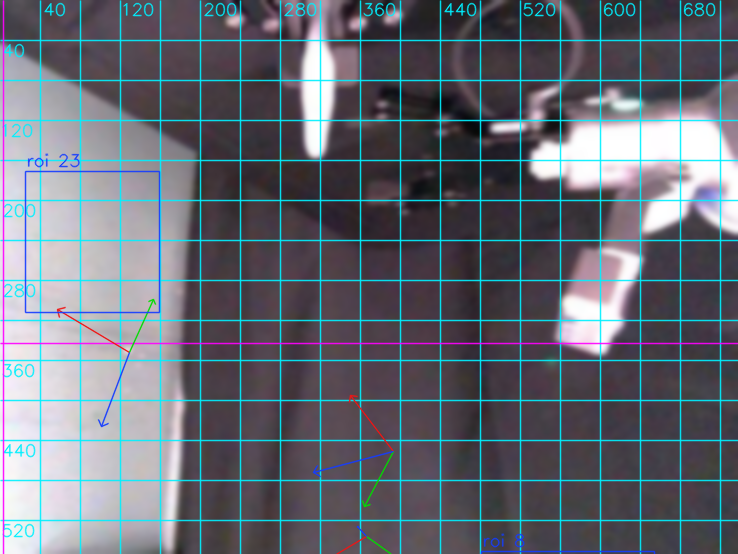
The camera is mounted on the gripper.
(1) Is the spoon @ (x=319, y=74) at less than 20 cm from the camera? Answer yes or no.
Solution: Yes.
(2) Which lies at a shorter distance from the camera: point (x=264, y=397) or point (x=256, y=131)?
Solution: point (x=256, y=131)
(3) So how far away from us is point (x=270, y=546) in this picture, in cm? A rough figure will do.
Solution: 78
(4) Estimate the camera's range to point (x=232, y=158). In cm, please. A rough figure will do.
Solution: 59
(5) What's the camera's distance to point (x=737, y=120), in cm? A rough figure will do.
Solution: 31
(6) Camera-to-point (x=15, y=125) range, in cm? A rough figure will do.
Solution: 70
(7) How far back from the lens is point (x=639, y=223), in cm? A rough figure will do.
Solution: 30
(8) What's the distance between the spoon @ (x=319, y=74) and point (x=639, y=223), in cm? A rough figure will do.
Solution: 23
